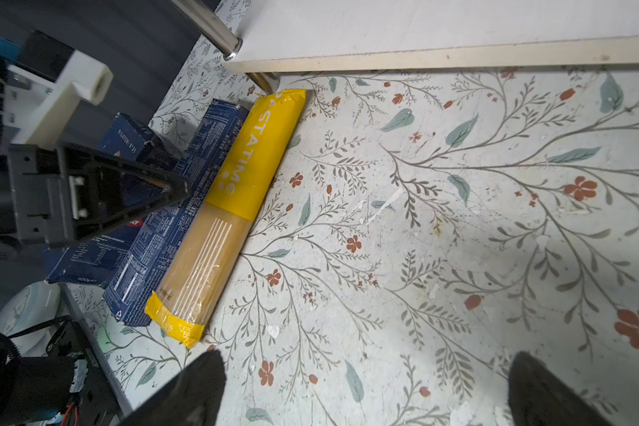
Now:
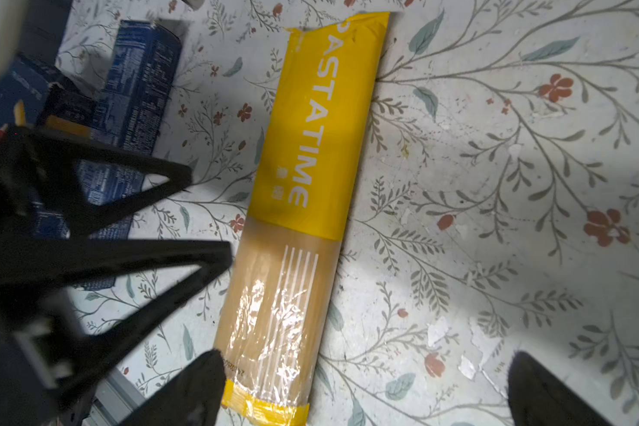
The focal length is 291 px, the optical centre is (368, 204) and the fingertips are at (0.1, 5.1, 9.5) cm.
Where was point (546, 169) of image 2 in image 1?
[574, 262]
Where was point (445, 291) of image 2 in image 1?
[470, 374]
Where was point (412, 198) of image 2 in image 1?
[442, 274]
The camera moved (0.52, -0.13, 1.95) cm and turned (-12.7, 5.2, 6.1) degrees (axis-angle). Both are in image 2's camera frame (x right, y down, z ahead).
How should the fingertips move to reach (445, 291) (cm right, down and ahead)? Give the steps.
In image 1: (470, 374)
Lens distortion: small
Without the rotation = (470, 374) rotated by (12.7, -5.2, -6.1) degrees = (446, 284)
Disparity in y = 284 − 291 = -7 px, too small to triangulate
Depth by eye ≈ 17.6 cm
Right of the camera ≈ 4.7 cm
Down from the camera ≈ 4.9 cm
Offset = (right, down, depth) − fingertips = (4.7, 4.9, 17.6) − (0.1, 5.1, 9.5) = (4.6, -0.2, 8.1) cm
Between the fingers? no
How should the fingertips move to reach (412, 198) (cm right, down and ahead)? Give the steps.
In image 1: (442, 274)
Lens distortion: small
Without the rotation = (442, 274) rotated by (12.7, -5.2, -6.1) degrees = (416, 201)
Disparity in x = 416 − 412 = 4 px, too small to triangulate
Depth by eye ≈ 19.2 cm
Right of the camera = (x − centre x) × depth / focal length = (412 − 368) × 19.2 / 291 = 2.9 cm
Down from the camera = (y − centre y) × depth / focal length = (198 − 204) × 19.2 / 291 = -0.4 cm
Offset = (right, down, depth) − fingertips = (2.9, -0.4, 19.2) − (0.1, 5.1, 9.5) = (2.8, -5.5, 9.7) cm
Between the fingers? no
